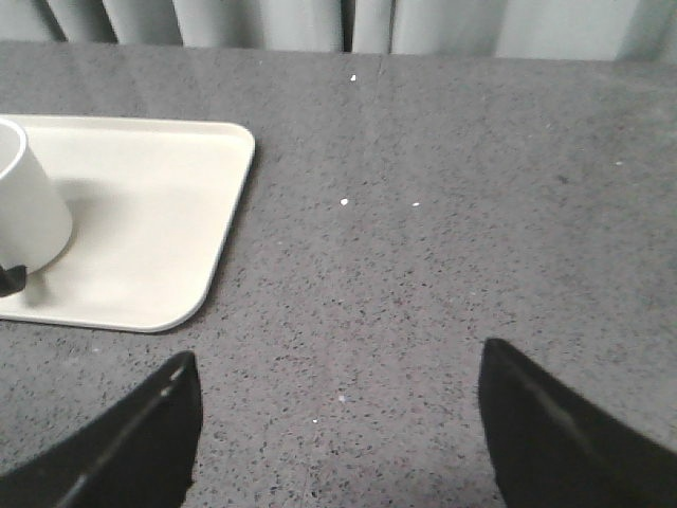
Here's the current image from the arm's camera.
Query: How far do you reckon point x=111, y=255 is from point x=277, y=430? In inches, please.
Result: 8in
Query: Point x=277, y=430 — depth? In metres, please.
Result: 0.31m
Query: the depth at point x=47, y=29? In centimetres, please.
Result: 62cm
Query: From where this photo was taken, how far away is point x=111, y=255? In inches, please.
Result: 16in
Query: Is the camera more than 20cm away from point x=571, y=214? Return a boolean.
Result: True
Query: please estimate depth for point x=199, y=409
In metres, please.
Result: 0.11m
